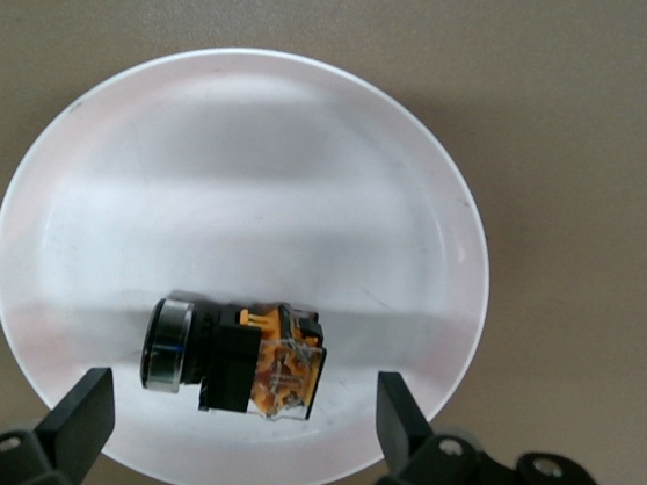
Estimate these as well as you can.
In the wrist camera, up or down from the end effector centerline, how far is the round white plate at (242, 171)? Use centimetres.
Go 7.7 cm up.
What distance is the round white plate at (242, 171) from the camera at? Use centimetres.
Roughly 17.1 cm from the viewpoint.
lateral delta fingertips to the round white plate at (242, 171)
Use centimetres.
Should be 0.3 cm to the left.
